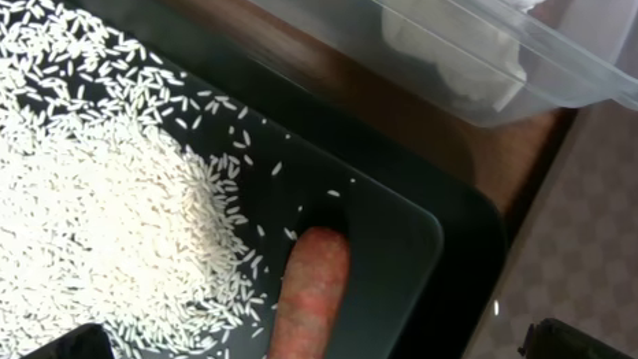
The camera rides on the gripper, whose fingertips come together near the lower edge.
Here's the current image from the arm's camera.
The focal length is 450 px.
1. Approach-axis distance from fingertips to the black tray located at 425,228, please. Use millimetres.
approximately 122 mm
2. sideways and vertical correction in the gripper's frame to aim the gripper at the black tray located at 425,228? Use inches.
2.2 in right, 1.7 in down
